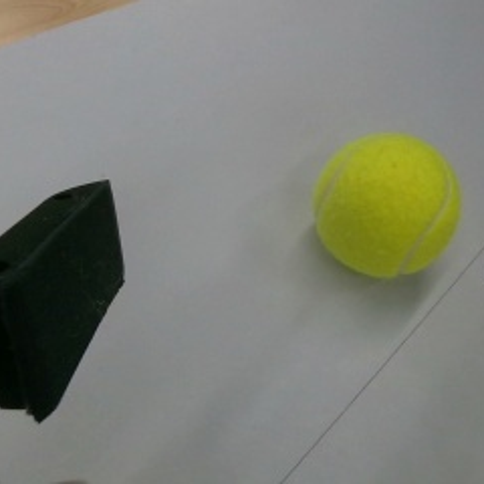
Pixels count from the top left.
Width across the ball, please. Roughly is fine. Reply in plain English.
My estimate is 0.06 m.
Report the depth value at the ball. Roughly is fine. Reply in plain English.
About 0.18 m from the camera.
